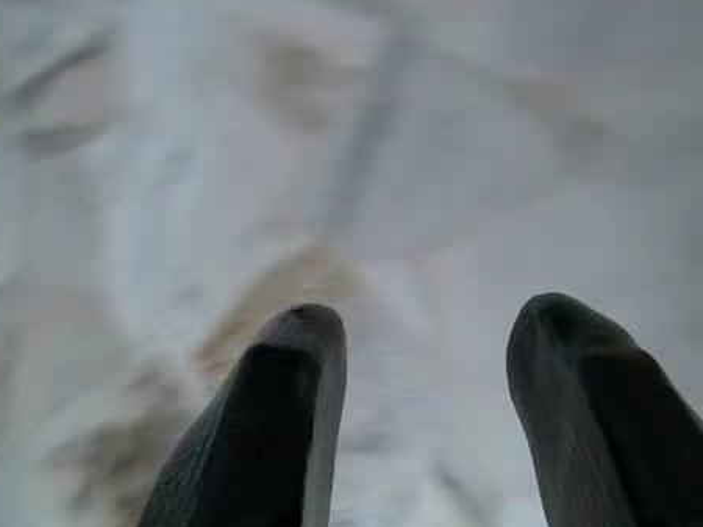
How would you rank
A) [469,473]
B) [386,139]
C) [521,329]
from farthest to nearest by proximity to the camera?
[386,139] > [469,473] > [521,329]

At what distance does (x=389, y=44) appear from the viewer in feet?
3.522

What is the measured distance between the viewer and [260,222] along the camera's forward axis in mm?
1136

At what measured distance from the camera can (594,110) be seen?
34.20 inches

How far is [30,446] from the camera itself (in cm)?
129.4

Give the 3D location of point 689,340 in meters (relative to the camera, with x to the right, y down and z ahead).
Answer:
(0.443, 0.100, 0.805)

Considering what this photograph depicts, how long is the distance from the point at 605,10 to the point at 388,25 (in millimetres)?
358

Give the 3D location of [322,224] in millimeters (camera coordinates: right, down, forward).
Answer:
(-47, -64, 1055)

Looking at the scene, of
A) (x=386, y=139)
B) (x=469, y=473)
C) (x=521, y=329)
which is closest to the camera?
(x=521, y=329)

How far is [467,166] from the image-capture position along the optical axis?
0.934 metres

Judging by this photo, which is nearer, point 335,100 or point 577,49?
point 577,49

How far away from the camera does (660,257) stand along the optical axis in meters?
0.818

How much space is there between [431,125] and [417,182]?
3.64 inches

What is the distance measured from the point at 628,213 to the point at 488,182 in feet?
0.646

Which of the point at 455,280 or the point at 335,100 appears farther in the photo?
the point at 335,100

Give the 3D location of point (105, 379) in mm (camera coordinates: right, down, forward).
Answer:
(-475, 224, 1241)

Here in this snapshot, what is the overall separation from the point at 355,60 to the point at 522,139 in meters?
0.358

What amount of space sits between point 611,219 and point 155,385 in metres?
0.830

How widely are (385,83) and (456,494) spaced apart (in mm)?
652

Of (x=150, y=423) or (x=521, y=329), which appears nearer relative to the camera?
(x=521, y=329)

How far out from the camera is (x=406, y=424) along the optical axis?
873mm

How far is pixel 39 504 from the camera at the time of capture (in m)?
1.244

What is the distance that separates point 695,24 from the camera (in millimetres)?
845
